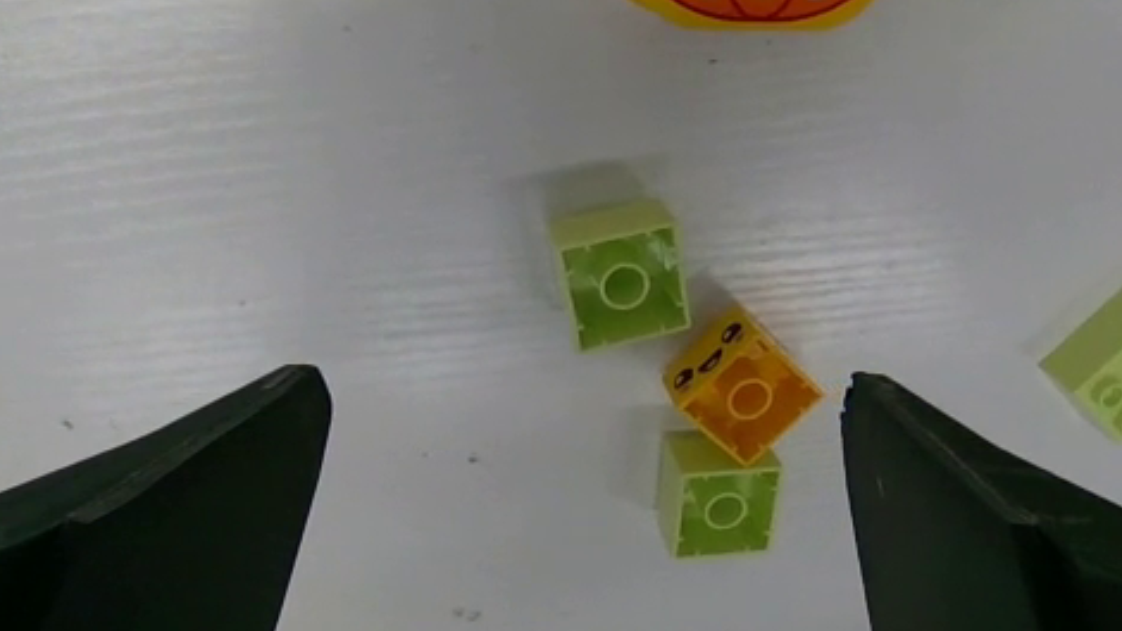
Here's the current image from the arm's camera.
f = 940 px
Query: Guess how far the green brick at pixel (715,505) is from the lens.
A. 5.4 cm
B. 27.8 cm
C. 9.3 cm
D. 16.1 cm
Result: B. 27.8 cm
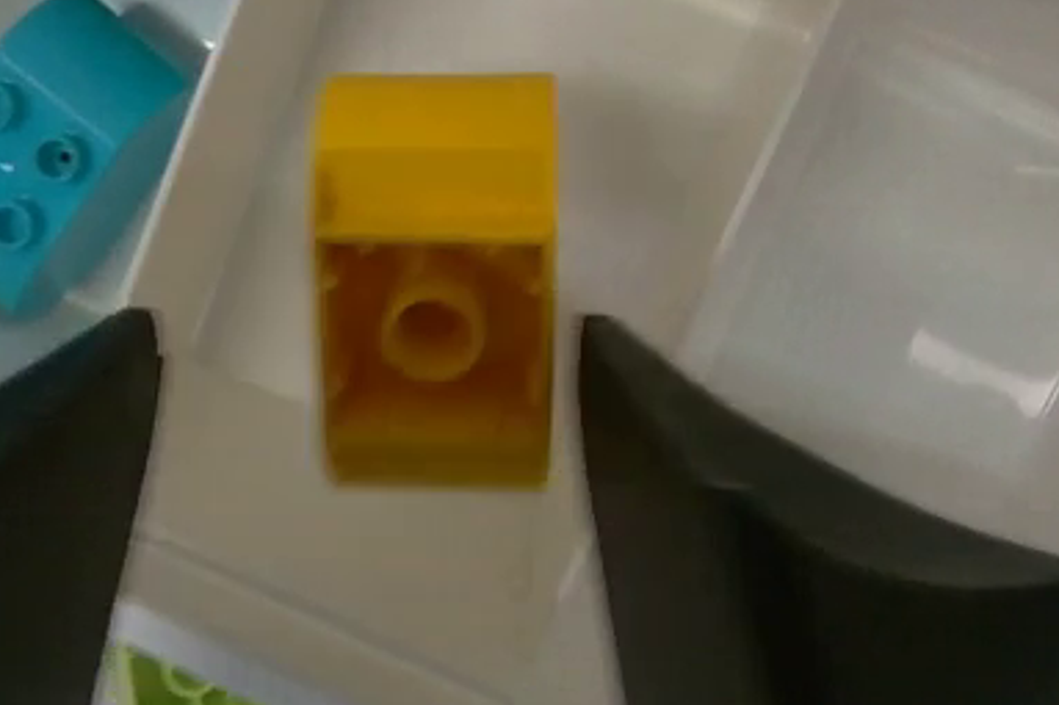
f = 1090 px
Query: Guess how far the orange-yellow lego is from the lens.
A. 28.1 cm
B. 13.2 cm
C. 60.0 cm
Result: B. 13.2 cm
